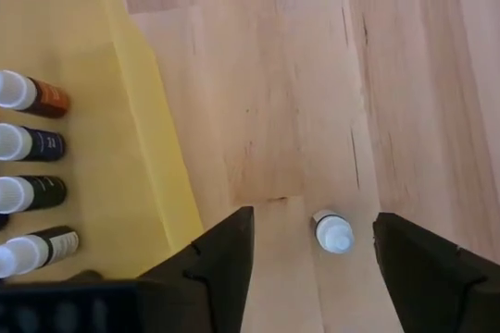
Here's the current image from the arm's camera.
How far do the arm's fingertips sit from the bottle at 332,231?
about 3.7 cm

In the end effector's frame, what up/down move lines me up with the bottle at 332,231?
down by 2.2 cm

